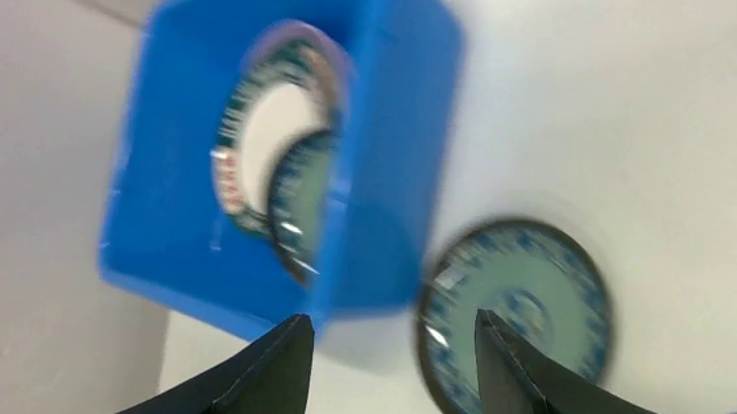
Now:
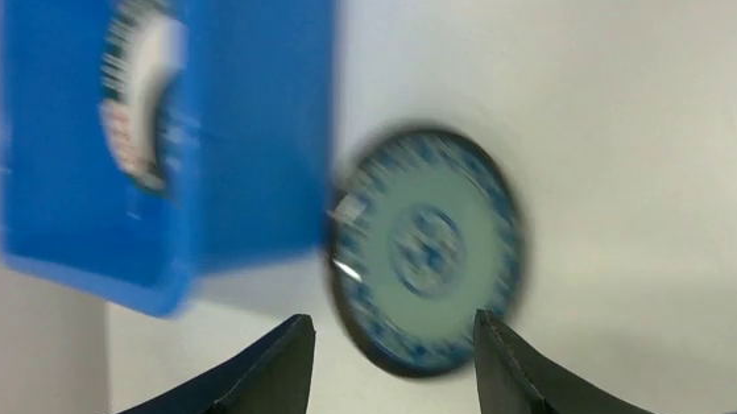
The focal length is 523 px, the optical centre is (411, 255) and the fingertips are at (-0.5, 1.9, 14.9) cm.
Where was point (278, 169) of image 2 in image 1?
[390, 238]
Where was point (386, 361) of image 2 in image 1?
out of view
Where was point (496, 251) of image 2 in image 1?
[582, 337]
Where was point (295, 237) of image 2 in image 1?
[395, 298]
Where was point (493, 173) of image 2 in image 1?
[587, 266]
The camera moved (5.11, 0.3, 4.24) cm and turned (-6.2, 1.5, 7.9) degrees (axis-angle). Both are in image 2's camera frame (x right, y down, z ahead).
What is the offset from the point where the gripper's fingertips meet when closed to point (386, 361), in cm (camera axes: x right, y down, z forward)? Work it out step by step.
Match in image 1: out of view, so can't triangulate
Depth by eye ≈ 31.4 cm
Right of the camera = (x − centre x) × depth ÷ focal length = (386 − 411) × 31.4 ÷ 523 = -1.5 cm
Down from the camera = (y − centre y) × depth ÷ focal length = (361 − 255) × 31.4 ÷ 523 = 6.4 cm
From the fingertips = (right, down, depth) − fingertips = (-1.5, 6.4, 31.4) − (-0.5, 1.9, 14.9) = (-1.0, 4.5, 16.5) cm
Would closing now pinch that exact spot? no
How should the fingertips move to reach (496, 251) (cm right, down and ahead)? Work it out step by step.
Match in image 1: (582, 337)
Lens distortion: small
With the camera's turn undone = (582, 337) rotated by (6.2, -1.5, -7.9) degrees = (571, 257)
Disparity in x = 571 − 496 = 75 px
Pixels from centre = 571 − 411 = 160 px
Depth = (focal length × move right − pixels from centre × move ahead) ÷ disparity = (523 × 5.11 − 160 × 4.24) ÷ 75 = (2672.53 − 678.4) ÷ 75 = 1994.13 ÷ 75 = 26.6 cm
Right of the camera = (x − centre x) × depth ÷ focal length = (496 − 411) × 26.6 ÷ 523 = 4.3 cm
Down from the camera = (y − centre y) × depth ÷ focal length = (251 − 255) × 26.6 ÷ 523 = -0.2 cm
From the fingertips = (right, down, depth) − fingertips = (4.3, -0.2, 26.6) − (-0.5, 1.9, 14.9) = (4.8, -2.1, 11.7) cm
Would closing now pinch that exact spot? no
